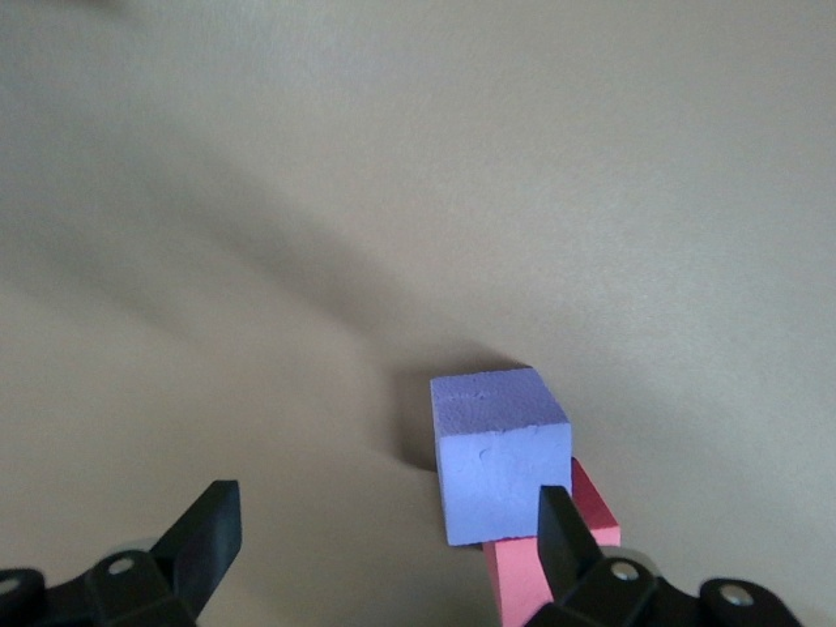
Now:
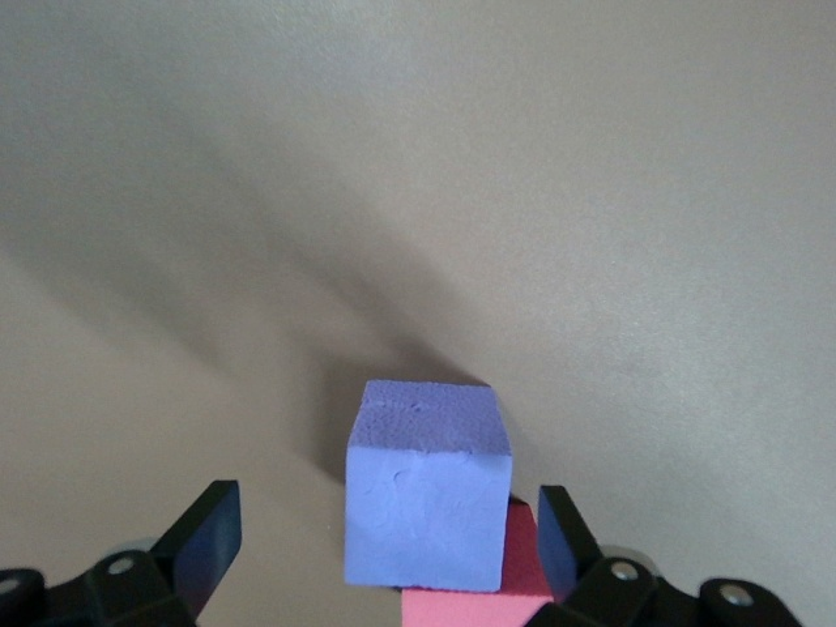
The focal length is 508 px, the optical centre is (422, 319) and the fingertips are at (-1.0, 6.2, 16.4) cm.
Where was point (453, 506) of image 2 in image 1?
[528, 469]
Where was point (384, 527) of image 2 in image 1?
[476, 495]
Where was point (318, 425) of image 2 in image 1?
[392, 423]
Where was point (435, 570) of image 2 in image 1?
[520, 522]
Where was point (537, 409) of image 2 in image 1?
[573, 379]
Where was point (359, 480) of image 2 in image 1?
[452, 462]
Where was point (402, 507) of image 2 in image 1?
[489, 477]
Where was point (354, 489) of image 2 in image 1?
[449, 469]
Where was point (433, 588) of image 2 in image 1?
[519, 537]
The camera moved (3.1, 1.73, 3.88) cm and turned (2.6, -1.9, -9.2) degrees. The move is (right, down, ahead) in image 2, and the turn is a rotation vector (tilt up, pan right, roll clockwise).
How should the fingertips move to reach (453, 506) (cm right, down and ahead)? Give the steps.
Match in image 1: (528, 469)
Lens distortion: small
Corrected for the turn = (528, 469) rotated by (-2.6, 1.9, 9.2) degrees = (520, 512)
Shift in x = 520 - 453 = 67 px
Pixels from centre = 520 - 422 = 98 px
Depth = (focal length × move right - pixels from centre × move ahead) / shift = (508 × 3.1 - 98 × 3.88) / 67 = (1574.8 - 380.24) / 67 = 1194.56 / 67 = 17.8 cm
Right of the camera = (x - centre x) × depth / focal length = (453 - 422) × 17.8 / 508 = 1.1 cm
Down from the camera = (y - centre y) × depth / focal length = (506 - 319) × 17.8 / 508 = 6.6 cm
From the fingertips = (right, down, depth) - fingertips = (1.1, 6.6, 17.8) - (-1.0, 6.2, 16.4) = (2.1, 0.4, 1.4) cm
If I closed now, would that point be between the fingertips? maybe
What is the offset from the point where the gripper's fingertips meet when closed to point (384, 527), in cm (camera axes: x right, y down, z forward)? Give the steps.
Match in image 1: (476, 495)
Lens distortion: small
Corrected for the turn = (476, 495) rotated by (-2.6, 1.9, 9.2) degrees = (463, 530)
Shift in x = 463 - 384 = 79 px
Pixels from centre = 463 - 422 = 41 px
Depth = (focal length × move right - pixels from centre × move ahead) / shift = (508 × 3.1 - 41 × 3.88) / 79 = (1574.8 - 159.08) / 79 = 1415.72 / 79 = 17.9 cm
Right of the camera = (x - centre x) × depth / focal length = (384 - 422) × 17.9 / 508 = -1.3 cm
Down from the camera = (y - centre y) × depth / focal length = (527 - 319) × 17.9 / 508 = 7.3 cm
From the fingertips = (right, down, depth) - fingertips = (-1.3, 7.3, 17.9) - (-1.0, 6.2, 16.4) = (-0.3, 1.1, 1.5) cm
If I closed now, would that point be between the fingertips? maybe
